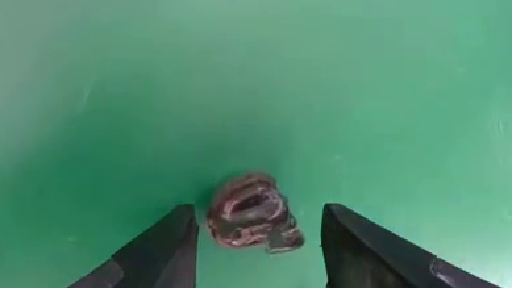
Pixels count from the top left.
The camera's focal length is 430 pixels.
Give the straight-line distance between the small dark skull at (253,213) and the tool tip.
It's 7 millimeters.
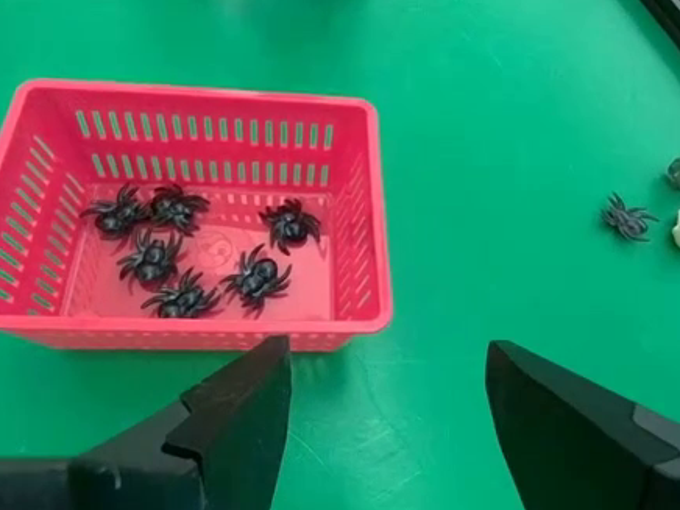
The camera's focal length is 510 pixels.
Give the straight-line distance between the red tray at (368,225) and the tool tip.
It's 105 millimeters.
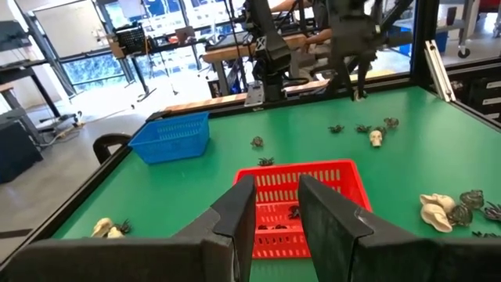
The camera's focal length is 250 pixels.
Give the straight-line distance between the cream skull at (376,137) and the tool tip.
It's 387 millimeters.
